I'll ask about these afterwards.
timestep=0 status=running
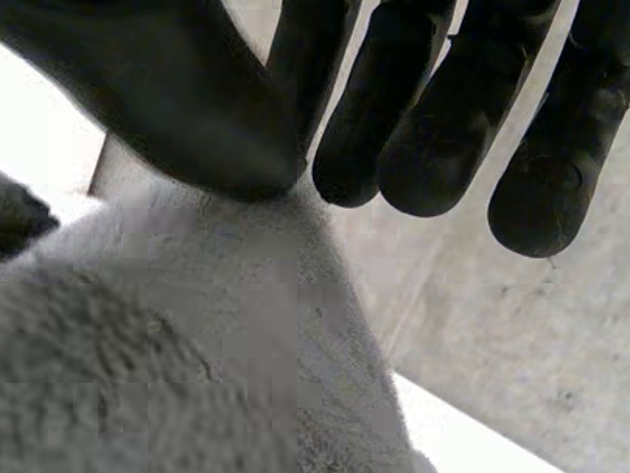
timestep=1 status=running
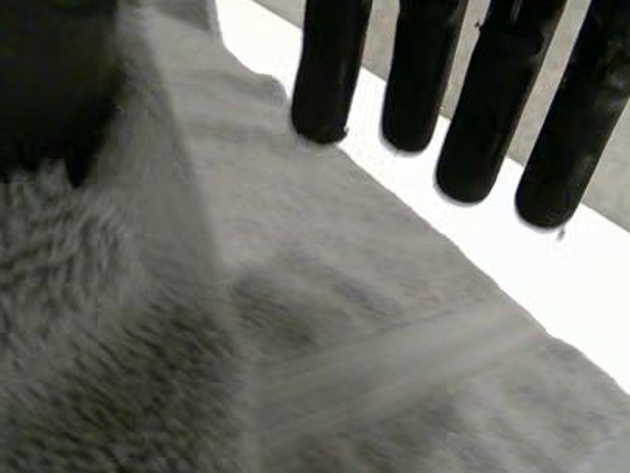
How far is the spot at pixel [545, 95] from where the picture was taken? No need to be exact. 645 millimetres
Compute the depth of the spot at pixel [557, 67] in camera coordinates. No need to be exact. 632 millimetres
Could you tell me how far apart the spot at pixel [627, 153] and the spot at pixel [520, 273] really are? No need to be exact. 247 millimetres
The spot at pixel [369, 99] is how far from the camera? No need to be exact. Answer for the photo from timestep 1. 656 millimetres
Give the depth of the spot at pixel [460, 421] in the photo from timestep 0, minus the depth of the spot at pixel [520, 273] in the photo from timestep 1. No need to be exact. 215 millimetres
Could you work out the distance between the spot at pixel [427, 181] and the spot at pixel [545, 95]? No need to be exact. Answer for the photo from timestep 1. 207 millimetres
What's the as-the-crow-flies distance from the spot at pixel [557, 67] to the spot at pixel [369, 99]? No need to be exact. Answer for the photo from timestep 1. 199 millimetres
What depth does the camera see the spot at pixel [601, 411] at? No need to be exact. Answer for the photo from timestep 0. 643 millimetres
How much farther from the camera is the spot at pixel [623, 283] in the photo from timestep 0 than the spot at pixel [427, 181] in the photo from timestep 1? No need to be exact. 98 millimetres
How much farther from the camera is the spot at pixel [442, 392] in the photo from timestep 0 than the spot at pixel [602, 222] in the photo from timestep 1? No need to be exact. 96 millimetres
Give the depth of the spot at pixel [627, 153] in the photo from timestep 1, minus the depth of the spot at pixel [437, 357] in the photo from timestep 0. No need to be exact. -111 millimetres
